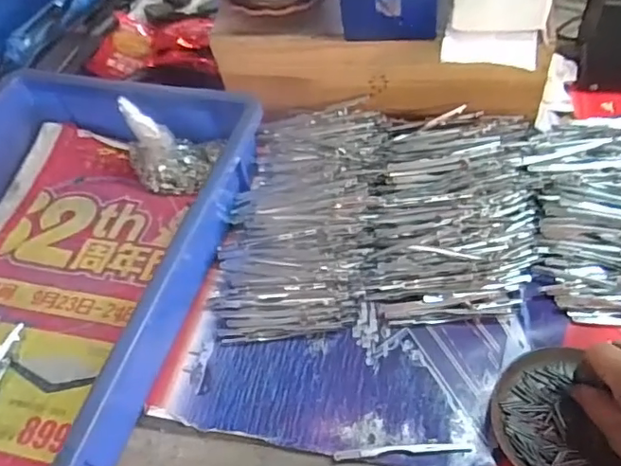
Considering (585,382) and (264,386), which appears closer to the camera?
(585,382)

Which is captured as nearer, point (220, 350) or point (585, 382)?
point (585, 382)

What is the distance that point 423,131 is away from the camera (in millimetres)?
582

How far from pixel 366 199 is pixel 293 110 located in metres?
0.168

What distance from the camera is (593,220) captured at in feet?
1.543

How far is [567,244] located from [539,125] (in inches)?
6.82

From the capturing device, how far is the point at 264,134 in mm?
622

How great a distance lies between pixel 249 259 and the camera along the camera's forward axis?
50.6 cm

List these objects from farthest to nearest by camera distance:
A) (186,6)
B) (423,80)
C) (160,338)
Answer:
(186,6) > (423,80) > (160,338)

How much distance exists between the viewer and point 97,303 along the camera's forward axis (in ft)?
1.709

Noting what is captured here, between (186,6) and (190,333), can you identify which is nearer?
(190,333)

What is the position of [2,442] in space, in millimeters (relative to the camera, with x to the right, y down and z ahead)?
(-246, 171, 440)

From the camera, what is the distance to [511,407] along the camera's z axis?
380 millimetres

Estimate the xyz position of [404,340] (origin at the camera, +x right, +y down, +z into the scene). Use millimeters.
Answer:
(82, 93, 446)

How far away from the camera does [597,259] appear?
442mm

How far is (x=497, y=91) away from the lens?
564 millimetres

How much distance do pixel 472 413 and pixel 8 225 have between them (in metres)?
0.509

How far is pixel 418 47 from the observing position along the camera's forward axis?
0.556 meters

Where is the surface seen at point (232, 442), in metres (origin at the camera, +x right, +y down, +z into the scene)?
(-0.061, 0.166, 0.410)

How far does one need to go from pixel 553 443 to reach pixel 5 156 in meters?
0.610

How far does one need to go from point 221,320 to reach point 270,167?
0.176 metres

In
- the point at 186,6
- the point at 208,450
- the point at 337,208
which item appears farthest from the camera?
the point at 186,6

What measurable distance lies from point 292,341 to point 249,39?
1.054 ft
